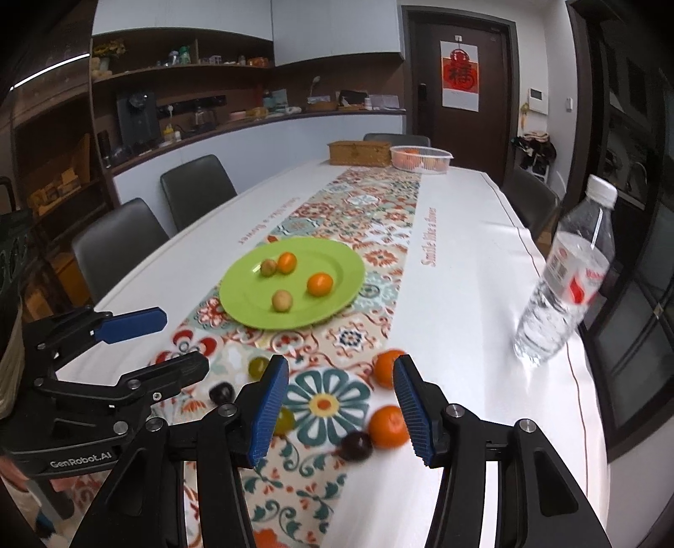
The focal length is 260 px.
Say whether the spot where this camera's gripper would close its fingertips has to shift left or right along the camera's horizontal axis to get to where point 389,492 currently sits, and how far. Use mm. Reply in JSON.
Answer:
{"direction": "right", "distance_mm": 39}

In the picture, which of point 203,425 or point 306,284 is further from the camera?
point 306,284

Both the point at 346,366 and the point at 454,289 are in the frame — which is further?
the point at 454,289

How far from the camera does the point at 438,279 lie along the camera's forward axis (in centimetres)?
37.9

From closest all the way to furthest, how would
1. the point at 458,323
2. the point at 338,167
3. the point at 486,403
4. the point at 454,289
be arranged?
1. the point at 486,403
2. the point at 458,323
3. the point at 454,289
4. the point at 338,167

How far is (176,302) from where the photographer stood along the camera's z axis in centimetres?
37.2

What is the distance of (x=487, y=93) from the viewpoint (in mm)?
1473

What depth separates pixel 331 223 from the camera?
547mm

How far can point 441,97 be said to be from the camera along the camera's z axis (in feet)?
5.429

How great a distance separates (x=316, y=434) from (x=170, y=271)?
1.436 ft

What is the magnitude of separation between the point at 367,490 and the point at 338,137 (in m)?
2.098

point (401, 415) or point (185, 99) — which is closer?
point (401, 415)

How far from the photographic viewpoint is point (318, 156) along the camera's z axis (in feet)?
6.253

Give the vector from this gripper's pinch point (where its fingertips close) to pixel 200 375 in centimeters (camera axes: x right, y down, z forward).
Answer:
(-7.7, 0.9, -0.9)

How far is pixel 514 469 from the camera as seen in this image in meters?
0.051

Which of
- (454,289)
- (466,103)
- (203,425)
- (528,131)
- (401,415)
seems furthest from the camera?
(466,103)

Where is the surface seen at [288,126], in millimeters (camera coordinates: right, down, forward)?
(-414, -1287, 1720)

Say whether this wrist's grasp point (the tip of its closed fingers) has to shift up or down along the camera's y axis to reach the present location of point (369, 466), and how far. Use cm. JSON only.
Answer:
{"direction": "down", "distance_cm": 11.5}

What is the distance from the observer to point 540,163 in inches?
53.05

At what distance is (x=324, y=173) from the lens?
3.049 ft

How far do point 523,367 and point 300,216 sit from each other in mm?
540

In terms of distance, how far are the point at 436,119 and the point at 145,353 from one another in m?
2.453

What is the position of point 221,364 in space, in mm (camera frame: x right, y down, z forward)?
(-141, 88, 276)

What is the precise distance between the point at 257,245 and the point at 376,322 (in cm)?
30.5

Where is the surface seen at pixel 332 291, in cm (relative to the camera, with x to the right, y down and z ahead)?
(-1.2, 0.1, 35.6)

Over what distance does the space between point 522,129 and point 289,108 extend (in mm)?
1970

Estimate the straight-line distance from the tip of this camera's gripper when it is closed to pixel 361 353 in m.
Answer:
0.159
